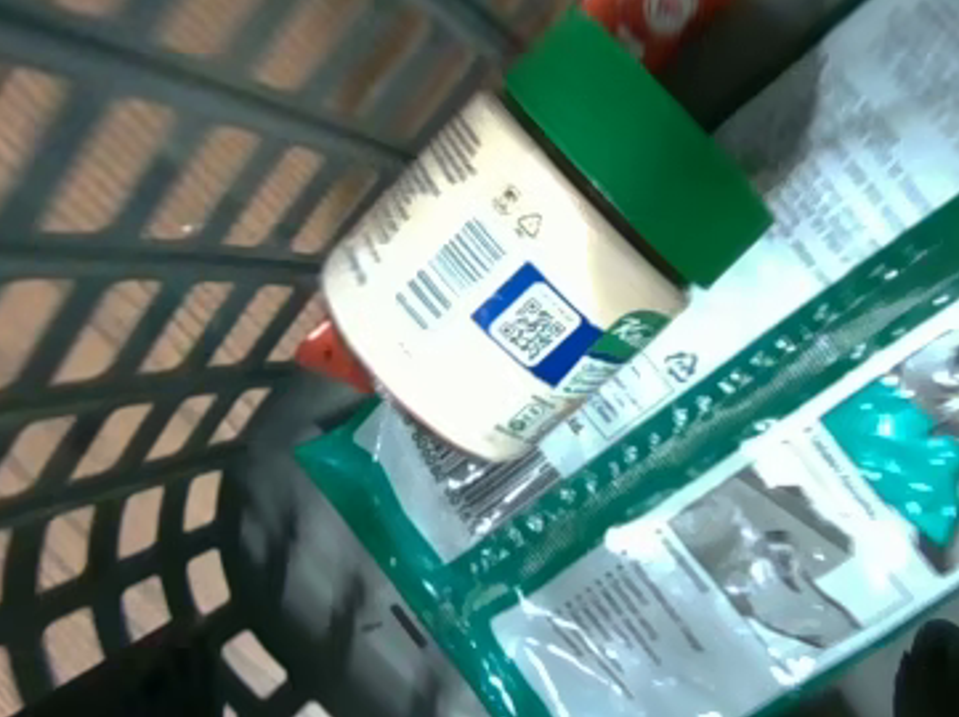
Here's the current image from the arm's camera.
[request] Which way, rightward or leftward in the camera's view, must the flat green-edged package at 893,439 be slid to knock into the jar at 490,282?
[reply] Leftward
[request] If a cursor that belongs on the jar at 490,282 sat on the flat green-edged package at 893,439 instead, which way would it be off, left or right?
[reply] Right
[request] If y grows downward from the top of the photo, does the jar at 490,282 have a bigger y than the flat green-edged package at 893,439?
[reply] No
